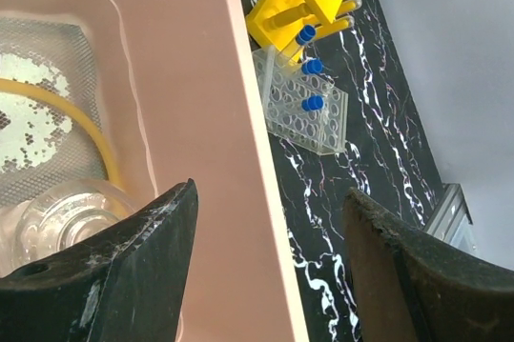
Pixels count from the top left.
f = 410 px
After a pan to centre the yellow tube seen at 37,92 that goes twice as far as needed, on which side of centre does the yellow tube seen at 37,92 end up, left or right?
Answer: right
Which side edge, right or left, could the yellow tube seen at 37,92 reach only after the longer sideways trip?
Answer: right
